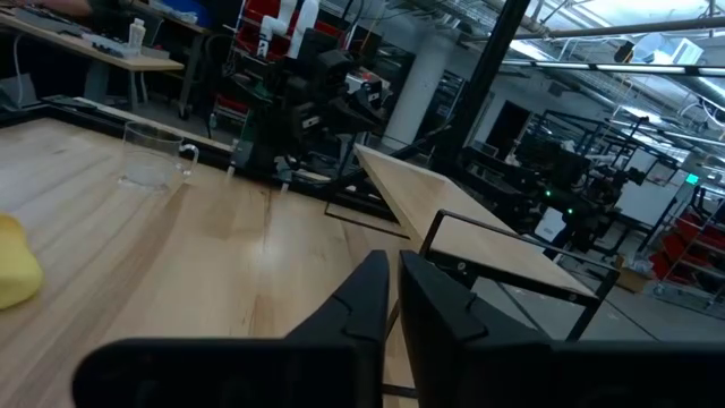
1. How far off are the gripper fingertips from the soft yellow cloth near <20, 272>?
That's about 12.3 inches.
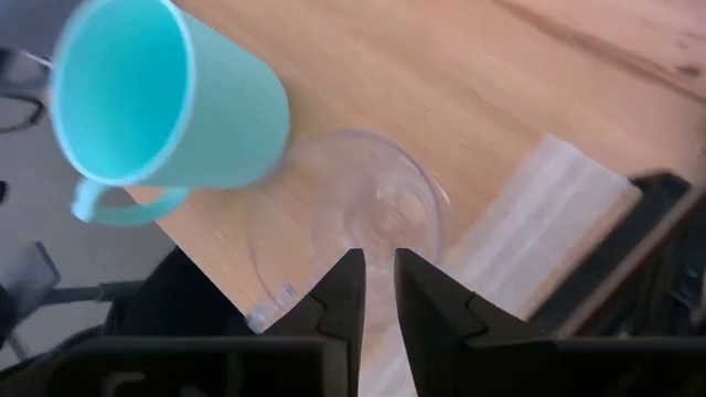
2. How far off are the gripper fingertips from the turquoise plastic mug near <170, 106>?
That's about 6.9 inches.
